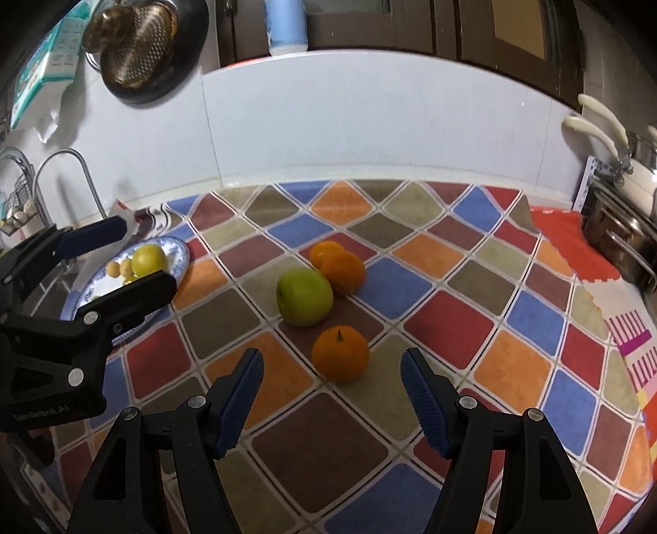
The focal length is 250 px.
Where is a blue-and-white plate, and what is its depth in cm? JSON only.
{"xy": [179, 269], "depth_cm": 27.3}
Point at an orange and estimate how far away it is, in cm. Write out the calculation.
Location: (341, 353)
Edges: (320, 334), (361, 374)
Span in the image = √((361 - 320)² + (374 - 334)²) = 57 px
Real span ≈ 4.0 cm
Distance from the camera = focal length × real span / span in the image = 250 × 4.0 / 57 = 17.5 cm
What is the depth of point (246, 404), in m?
0.087
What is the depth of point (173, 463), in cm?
12.3
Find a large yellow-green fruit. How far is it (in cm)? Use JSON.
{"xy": [149, 258], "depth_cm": 25.0}
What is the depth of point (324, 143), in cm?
34.1
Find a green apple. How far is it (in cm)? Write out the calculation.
Location: (304, 295)
Edges: (304, 268), (304, 325)
Span in the image = 325 - 268 = 57 px
Real span ≈ 4.6 cm
Distance from the camera = focal length × real span / span in the image = 250 × 4.6 / 57 = 20.2 cm
